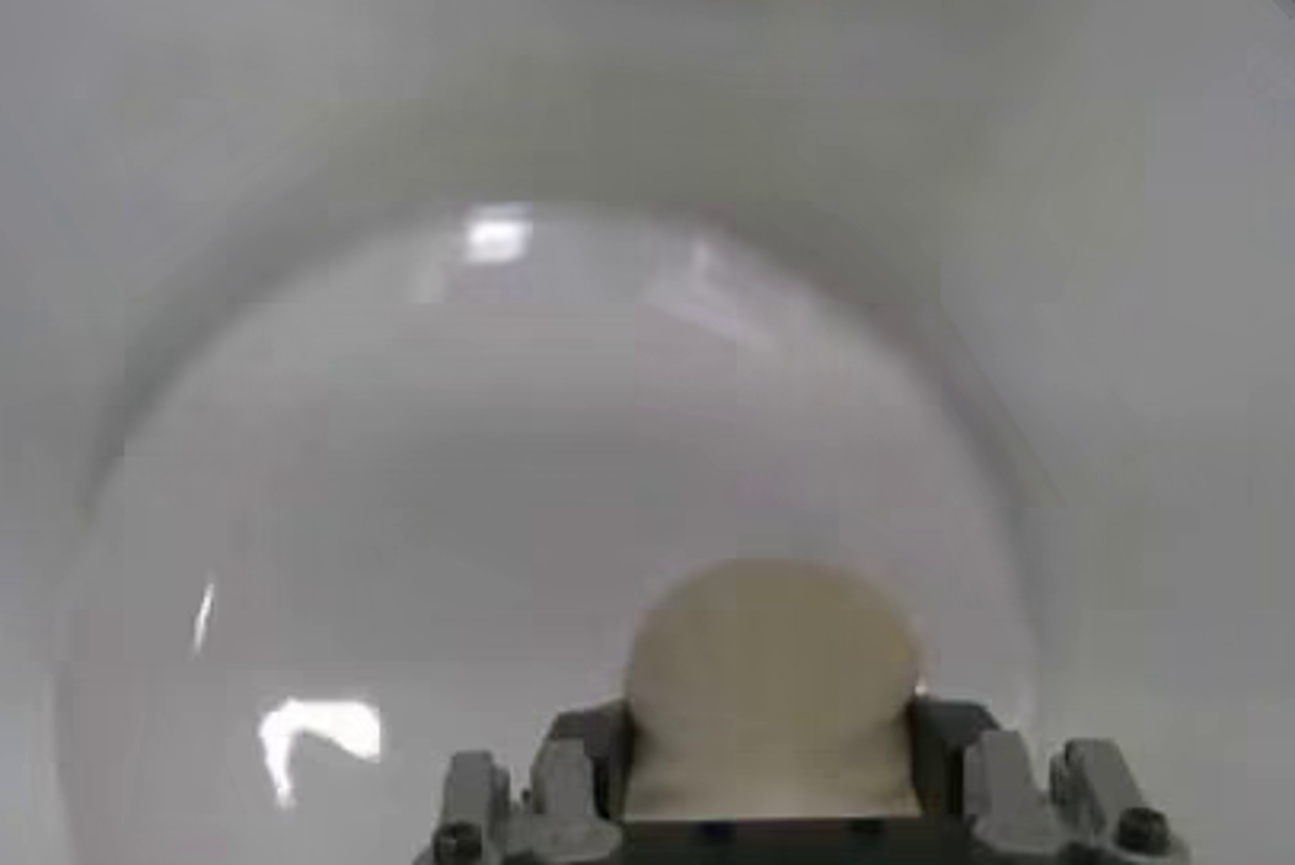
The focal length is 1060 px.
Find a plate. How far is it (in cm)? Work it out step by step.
Location: (358, 630)
Edges: (70, 810), (912, 368)
Size in pixels = √((912 - 70)² + (810 - 368)²) = 951 px
Physical size ≈ 30.9 cm
Depth = focal length × physical size / size in pixels = 1060 × 30.9 / 951 = 34.4 cm
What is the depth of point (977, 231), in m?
0.39
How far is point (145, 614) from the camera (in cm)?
33.3
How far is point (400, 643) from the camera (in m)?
0.36
